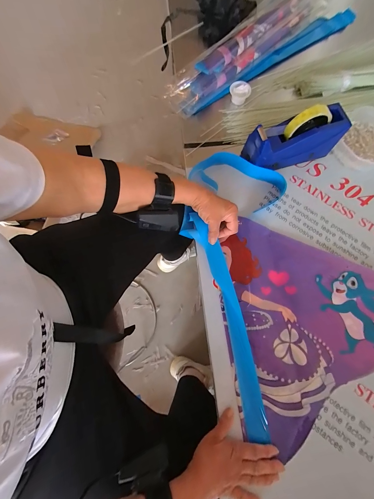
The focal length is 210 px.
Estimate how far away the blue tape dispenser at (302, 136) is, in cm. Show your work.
Opposite edges: (242, 158), (349, 119)
Real size ≈ 25.2 cm
Size in the image = √((349 - 242)² + (158 - 119)²) = 114 px
Distance from the camera = focal length · real size / size in the image = 210 · 25.2 / 114 = 46.4 cm
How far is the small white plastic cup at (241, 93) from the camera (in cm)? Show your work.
Opposite edges: (240, 80), (240, 105)
Real size ≈ 6.5 cm
Size in the image = 105 - 80 = 25 px
Distance from the camera = focal length · real size / size in the image = 210 · 6.5 / 25 = 54.6 cm
